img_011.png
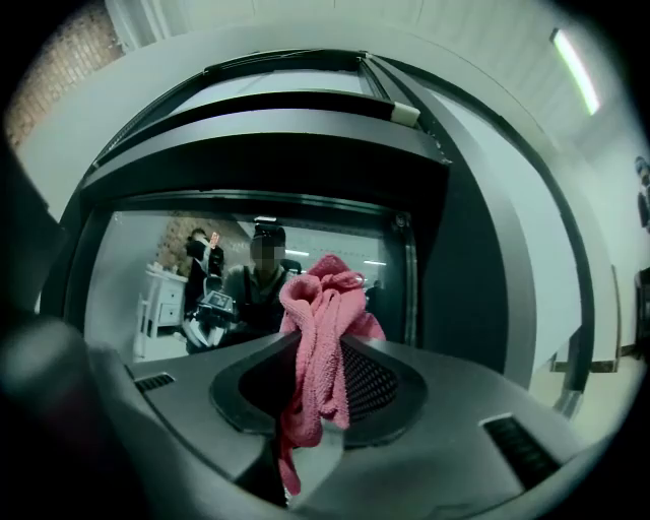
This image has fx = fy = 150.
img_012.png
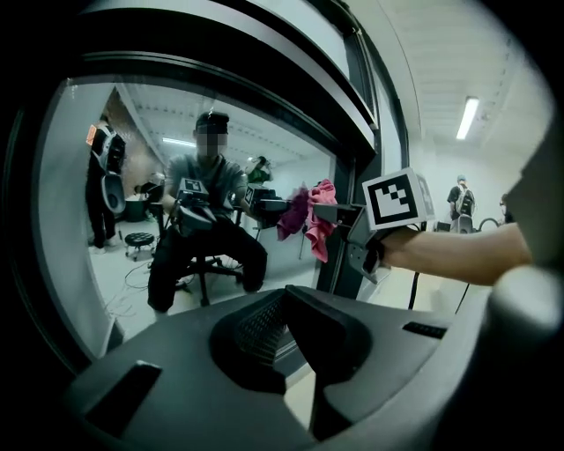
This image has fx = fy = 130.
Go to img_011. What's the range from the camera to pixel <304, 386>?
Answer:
Approximately 90 millimeters.
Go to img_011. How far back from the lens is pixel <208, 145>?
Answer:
Approximately 117 millimeters.
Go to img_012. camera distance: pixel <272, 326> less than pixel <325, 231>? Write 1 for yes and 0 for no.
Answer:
1
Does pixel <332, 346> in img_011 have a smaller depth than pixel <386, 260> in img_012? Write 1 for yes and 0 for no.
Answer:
1
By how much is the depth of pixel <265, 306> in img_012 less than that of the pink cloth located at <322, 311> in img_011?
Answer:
31 millimeters.
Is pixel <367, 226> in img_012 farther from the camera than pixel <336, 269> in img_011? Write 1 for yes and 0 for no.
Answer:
1
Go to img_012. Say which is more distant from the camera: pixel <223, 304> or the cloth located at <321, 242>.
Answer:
The cloth located at <321, 242>.
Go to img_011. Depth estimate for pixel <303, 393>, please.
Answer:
Approximately 89 millimeters.
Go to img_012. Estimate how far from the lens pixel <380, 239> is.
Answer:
Approximately 160 millimeters.
